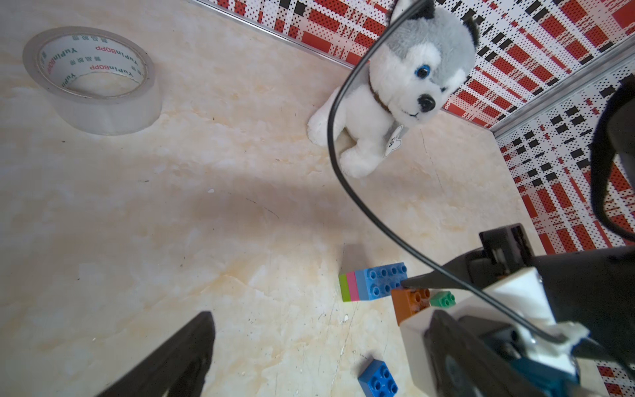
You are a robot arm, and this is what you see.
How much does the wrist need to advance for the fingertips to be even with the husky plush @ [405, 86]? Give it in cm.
21.5
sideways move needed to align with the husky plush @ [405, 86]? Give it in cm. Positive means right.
9.6
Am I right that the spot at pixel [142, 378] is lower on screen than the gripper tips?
yes
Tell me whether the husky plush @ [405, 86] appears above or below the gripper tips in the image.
above
